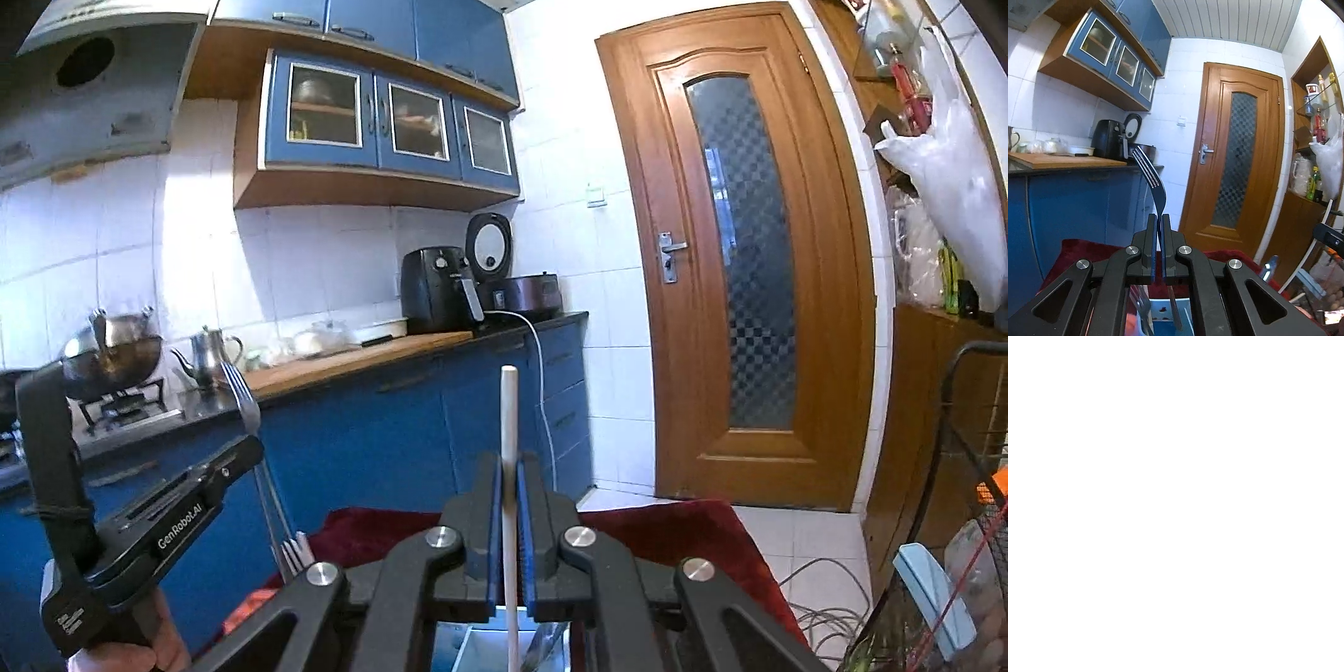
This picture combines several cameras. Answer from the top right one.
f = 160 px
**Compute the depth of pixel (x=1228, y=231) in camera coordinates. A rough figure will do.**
5 feet

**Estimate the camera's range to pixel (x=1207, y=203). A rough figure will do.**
5 feet

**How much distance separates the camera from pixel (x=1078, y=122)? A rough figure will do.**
3 feet

